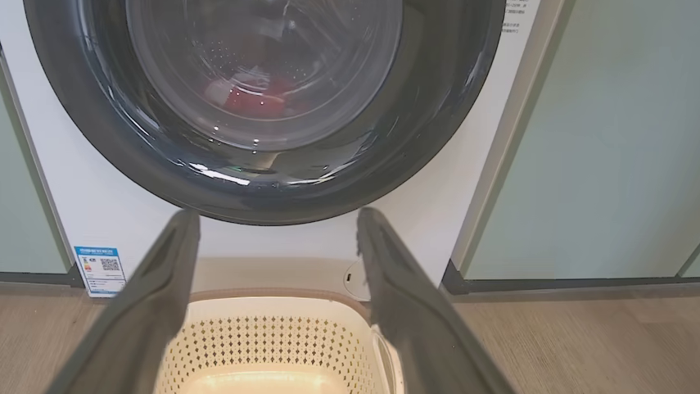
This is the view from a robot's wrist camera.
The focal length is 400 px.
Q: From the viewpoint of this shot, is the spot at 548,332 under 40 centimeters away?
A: no
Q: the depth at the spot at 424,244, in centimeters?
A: Depth: 65.1 centimeters.
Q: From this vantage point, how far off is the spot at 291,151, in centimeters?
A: Looks like 50.9 centimeters.
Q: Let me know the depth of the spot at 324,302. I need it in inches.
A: Somewhere near 22.4 inches.
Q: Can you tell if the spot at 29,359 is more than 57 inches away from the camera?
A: no
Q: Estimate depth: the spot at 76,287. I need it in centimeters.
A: Its depth is about 68.1 centimeters.
